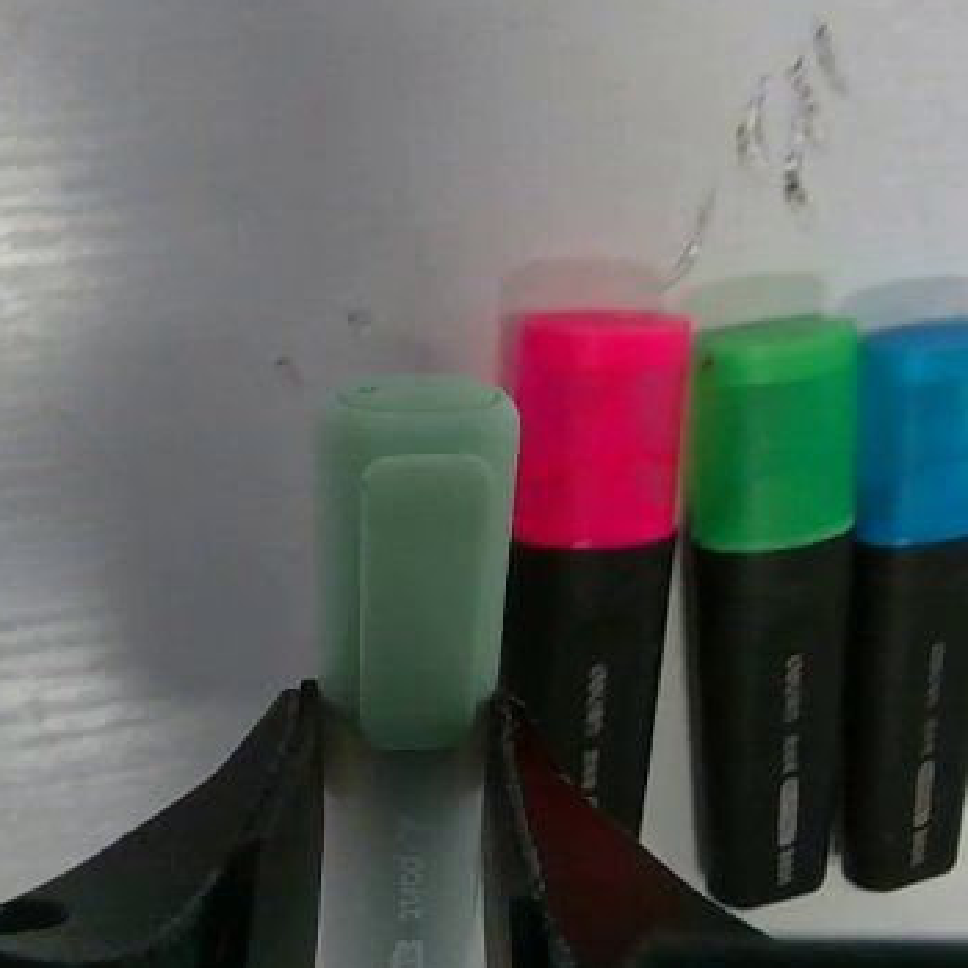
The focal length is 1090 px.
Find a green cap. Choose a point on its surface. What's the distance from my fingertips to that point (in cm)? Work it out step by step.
Where the fingertips would meet: at (412, 722), depth ≈ 14.9 cm
Green cap: at (775, 385), depth ≈ 16.0 cm
Ahead = object depth − fingertip depth = 16.0 − 14.9 = 1.1 cm
Right of the fingertips ≈ 5.3 cm
Down from the fingertips ≈ -4.8 cm
Straight-line distance = √(ahead² + right² + down²) = √(1.1² + 5.3² + (-4.8)²) = 7.2 cm
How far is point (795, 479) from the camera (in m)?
0.165
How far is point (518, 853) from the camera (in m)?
0.094
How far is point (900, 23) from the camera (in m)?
0.161
